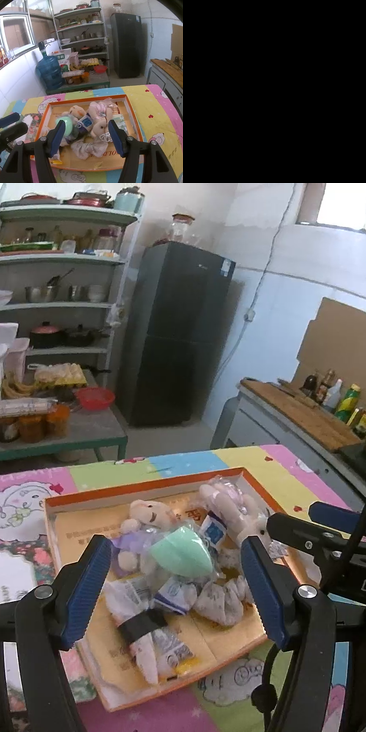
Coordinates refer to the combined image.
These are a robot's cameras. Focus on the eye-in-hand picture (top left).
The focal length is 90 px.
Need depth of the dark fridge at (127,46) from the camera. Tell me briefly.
148.5 centimetres.
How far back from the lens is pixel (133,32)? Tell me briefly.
About 127.5 centimetres.
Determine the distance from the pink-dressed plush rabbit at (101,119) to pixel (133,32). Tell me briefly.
Around 185.0 centimetres, point to point.
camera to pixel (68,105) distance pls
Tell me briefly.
31.6 centimetres, roughly.
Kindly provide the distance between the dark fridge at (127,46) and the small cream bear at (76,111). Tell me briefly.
Best guess: 176.5 centimetres.
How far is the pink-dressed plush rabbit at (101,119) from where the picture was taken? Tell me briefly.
Somewhere near 19.0 centimetres.
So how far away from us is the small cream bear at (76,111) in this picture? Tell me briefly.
Roughly 25.5 centimetres.
